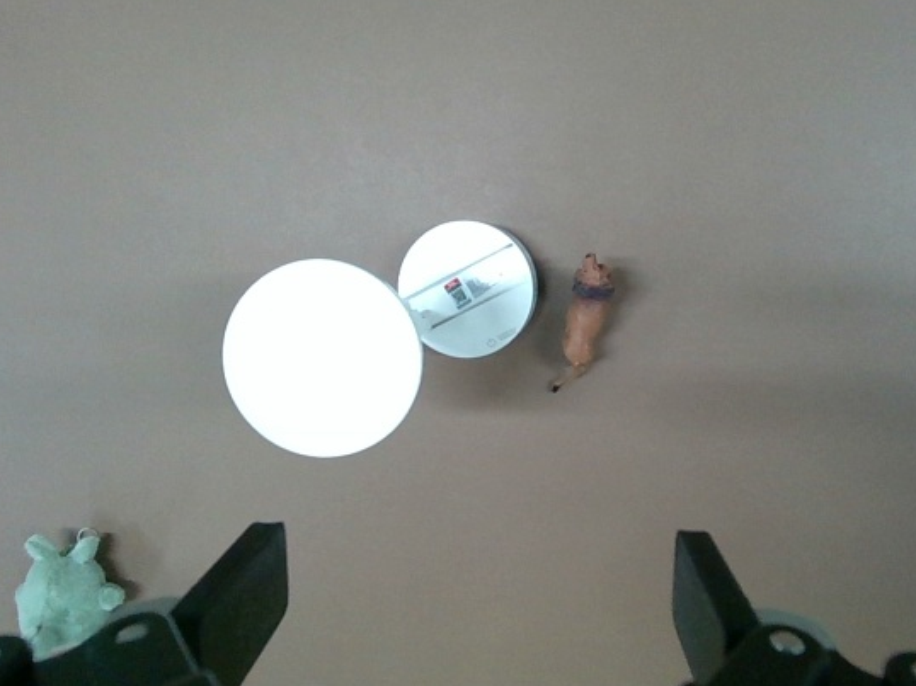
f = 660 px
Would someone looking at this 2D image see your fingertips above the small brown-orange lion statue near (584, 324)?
no
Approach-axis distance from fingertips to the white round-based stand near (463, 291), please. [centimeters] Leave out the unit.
41.6
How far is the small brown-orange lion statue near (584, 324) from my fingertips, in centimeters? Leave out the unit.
37.6
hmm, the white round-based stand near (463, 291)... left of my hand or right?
left
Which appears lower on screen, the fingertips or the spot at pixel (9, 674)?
the spot at pixel (9, 674)
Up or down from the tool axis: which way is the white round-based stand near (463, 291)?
up
